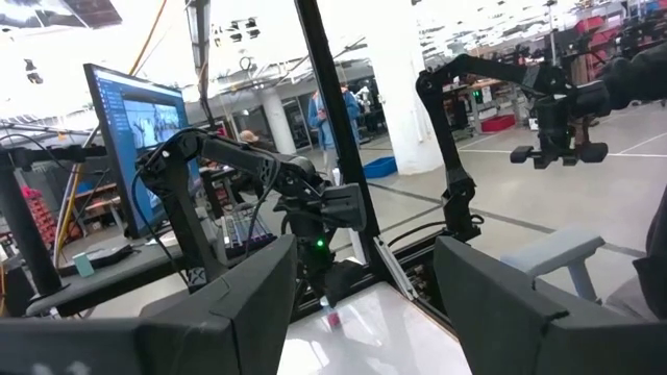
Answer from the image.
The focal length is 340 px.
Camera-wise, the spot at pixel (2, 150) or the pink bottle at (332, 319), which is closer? The pink bottle at (332, 319).
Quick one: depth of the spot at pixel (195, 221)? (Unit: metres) 0.621 metres.
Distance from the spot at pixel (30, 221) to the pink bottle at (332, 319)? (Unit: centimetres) 79.0 centimetres.
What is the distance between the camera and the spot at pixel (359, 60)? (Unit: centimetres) 500.4 centimetres.
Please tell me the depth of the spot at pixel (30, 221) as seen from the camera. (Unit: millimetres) 826 millimetres.
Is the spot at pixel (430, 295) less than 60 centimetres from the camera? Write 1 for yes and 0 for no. 0
